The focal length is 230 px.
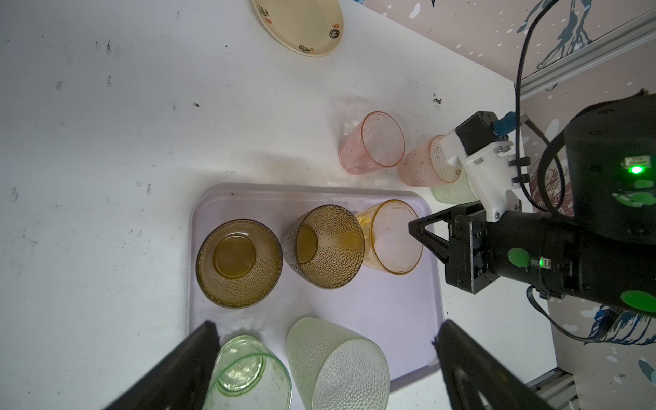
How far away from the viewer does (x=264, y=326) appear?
0.281 meters

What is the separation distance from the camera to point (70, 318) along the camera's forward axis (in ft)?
0.693

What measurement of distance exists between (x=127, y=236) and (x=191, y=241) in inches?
2.30

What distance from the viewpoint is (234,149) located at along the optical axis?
29.8 centimetres

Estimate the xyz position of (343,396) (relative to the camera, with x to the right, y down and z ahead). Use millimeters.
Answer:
(15, 156, 196)

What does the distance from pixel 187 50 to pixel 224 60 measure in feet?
0.140

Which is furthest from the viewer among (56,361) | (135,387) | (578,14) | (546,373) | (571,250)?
(546,373)

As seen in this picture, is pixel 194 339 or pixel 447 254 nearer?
pixel 194 339

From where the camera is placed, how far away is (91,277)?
22.2cm

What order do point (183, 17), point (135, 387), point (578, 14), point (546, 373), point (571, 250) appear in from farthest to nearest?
point (546, 373) → point (578, 14) → point (183, 17) → point (571, 250) → point (135, 387)

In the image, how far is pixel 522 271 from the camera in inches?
7.31

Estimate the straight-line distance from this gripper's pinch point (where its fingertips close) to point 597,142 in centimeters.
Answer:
16.9

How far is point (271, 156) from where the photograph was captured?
31.8 cm

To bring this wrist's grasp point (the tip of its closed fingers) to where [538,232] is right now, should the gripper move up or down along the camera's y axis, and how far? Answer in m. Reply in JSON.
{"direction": "up", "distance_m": 0.027}

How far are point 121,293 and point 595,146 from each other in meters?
0.382

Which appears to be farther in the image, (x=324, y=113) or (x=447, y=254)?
(x=324, y=113)

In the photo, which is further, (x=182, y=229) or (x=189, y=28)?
(x=189, y=28)

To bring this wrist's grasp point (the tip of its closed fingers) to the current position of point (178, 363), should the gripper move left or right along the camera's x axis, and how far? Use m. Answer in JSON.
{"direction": "left", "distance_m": 0.046}

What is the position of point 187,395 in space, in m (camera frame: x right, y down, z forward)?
(-0.048, 0.063, 0.079)

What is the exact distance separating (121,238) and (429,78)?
1.903 feet

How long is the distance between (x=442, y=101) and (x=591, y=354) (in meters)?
0.662

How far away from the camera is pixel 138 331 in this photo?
230 mm

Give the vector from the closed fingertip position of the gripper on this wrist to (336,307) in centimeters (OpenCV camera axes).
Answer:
(1.4, 9.1, 23.0)

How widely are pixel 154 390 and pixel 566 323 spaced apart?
0.875 meters

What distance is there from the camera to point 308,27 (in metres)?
0.373

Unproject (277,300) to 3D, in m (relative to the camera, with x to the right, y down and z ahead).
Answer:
(-0.062, 0.118, 0.291)

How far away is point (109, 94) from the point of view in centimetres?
24.9
